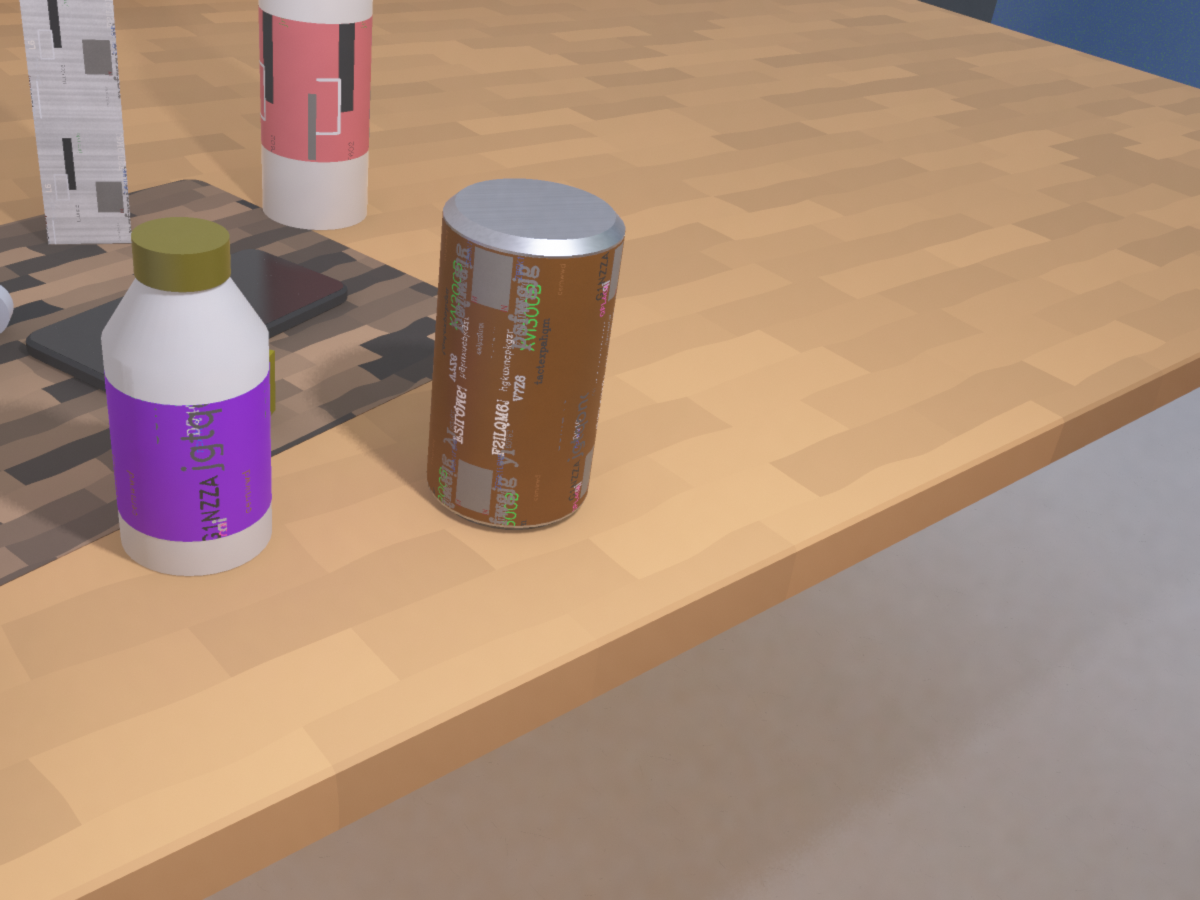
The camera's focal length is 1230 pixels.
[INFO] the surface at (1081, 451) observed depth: 224.0 cm
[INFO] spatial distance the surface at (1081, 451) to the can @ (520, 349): 201.8 cm
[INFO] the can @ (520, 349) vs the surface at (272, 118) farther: the surface at (272, 118)
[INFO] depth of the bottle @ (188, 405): 39.8 cm
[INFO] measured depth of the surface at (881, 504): 53.3 cm
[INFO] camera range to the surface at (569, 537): 48.3 cm
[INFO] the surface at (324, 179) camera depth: 68.8 cm
